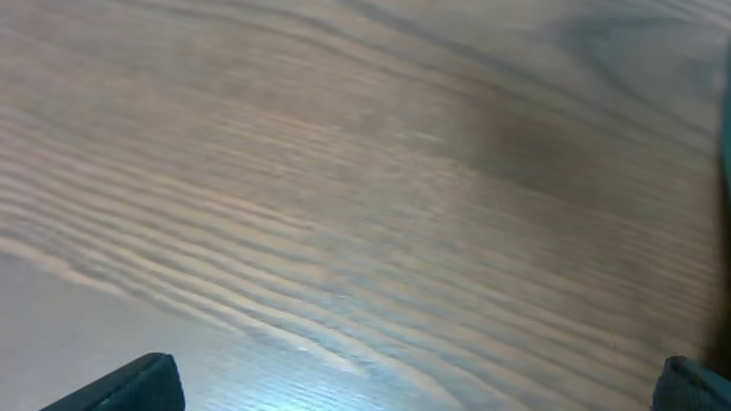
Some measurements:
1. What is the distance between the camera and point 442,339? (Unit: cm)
31.0 centimetres
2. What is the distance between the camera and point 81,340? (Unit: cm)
33.6 centimetres
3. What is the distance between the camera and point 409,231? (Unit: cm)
32.6 centimetres
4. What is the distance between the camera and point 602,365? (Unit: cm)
29.6 centimetres
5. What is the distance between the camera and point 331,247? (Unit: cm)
33.0 centimetres
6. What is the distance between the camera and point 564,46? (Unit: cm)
33.9 centimetres
